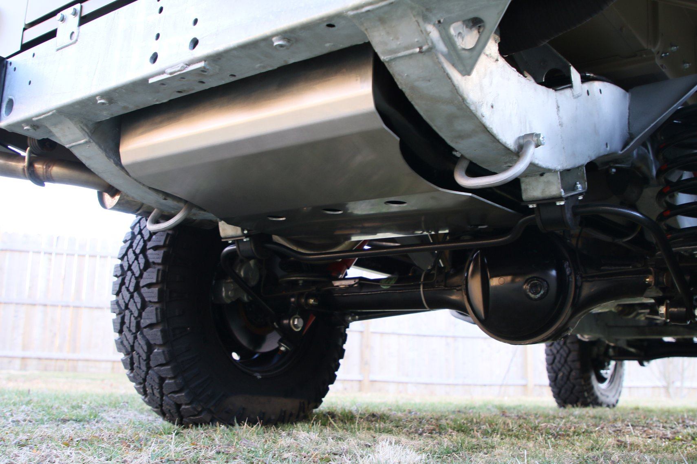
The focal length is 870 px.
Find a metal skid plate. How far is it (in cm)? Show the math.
Location: (296, 157)
Edge pixels: (123, 124), (516, 215)
Span in pixels = sqrt((516 - 123)^2 + (215 - 124)^2) = 403 px
Actual span ≈ 80.6 cm
Distance = focal length * actual span / span in pixels = 870 * 80.6 / 403 = 174.0 cm
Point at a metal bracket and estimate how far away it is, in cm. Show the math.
Location: (553, 185)
Edge pixels: (521, 191), (585, 179)
Span in pixels = sqrt((585 - 521)^2 + (191 - 179)^2) = 65 px
Actual span ≈ 13.1 cm
Distance = focal length * actual span / span in pixels = 870 * 13.1 / 65 = 175.3 cm
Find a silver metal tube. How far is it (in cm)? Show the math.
Location: (504, 174)
Edge pixels: (460, 184), (543, 144)
Span in pixels = sqrt((543 - 460)^2 + (184 - 144)^2) = 92 px
Actual span ≈ 17.1 cm
Distance = focal length * actual span / span in pixels = 870 * 17.1 / 92 = 161.7 cm
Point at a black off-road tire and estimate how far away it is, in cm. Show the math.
Location: (193, 341)
Edge pixels: (115, 268), (302, 418)
Span in pixels = sqrt((302 - 115)^2 + (418 - 268)^2) = 240 px
Actual span ≈ 64.2 cm
Distance = focal length * actual span / span in pixels = 870 * 64.2 / 240 = 232.7 cm
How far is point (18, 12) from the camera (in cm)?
187.0
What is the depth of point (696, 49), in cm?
216.4
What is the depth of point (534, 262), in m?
2.122
